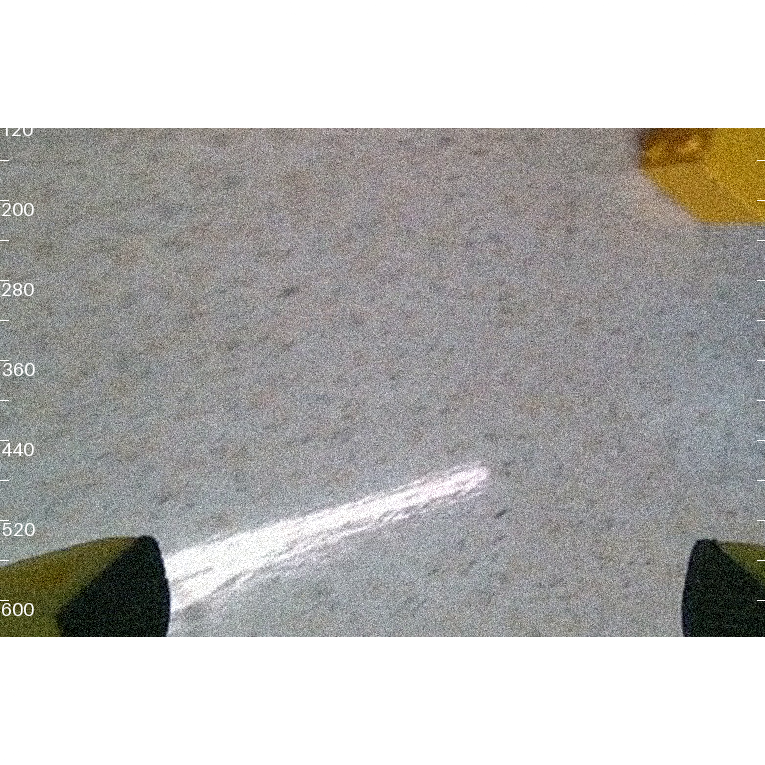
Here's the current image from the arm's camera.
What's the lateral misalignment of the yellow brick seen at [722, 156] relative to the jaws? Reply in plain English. Roughly 3.9 in to the right for the yellow brick seen at [722, 156].
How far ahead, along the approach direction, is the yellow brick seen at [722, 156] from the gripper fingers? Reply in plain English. Close to 7.2 in.
